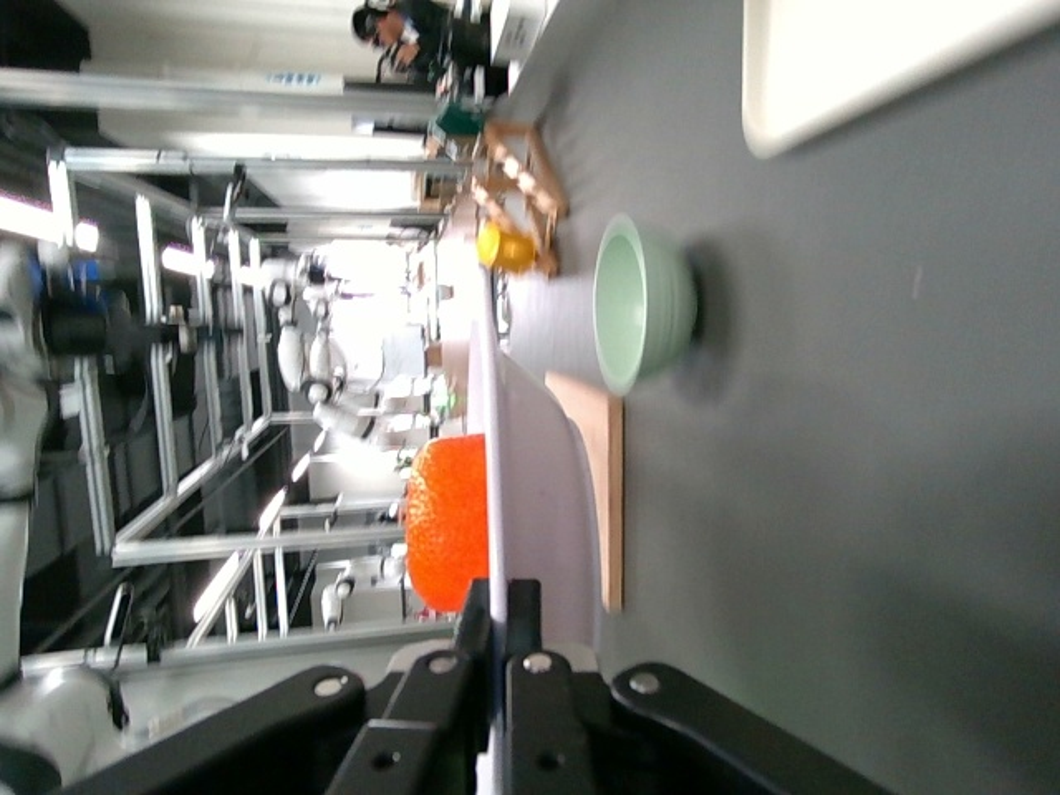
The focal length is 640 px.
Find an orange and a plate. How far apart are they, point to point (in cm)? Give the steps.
Orange: at (446, 522), depth ≈ 20.2 cm
Plate: at (534, 449), depth ≈ 18.7 cm
Offset in the image plane ≈ 3.7 cm
Depth offset = 20.2 - 18.7 = 1.5 cm
Total distance = sqrt(offset in the image plane^2 + depth offset^2) = sqrt(3.7^2 + 1.5^2) = 4.0 cm
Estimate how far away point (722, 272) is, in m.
0.459
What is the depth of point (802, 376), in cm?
36.9
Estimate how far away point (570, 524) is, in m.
0.184
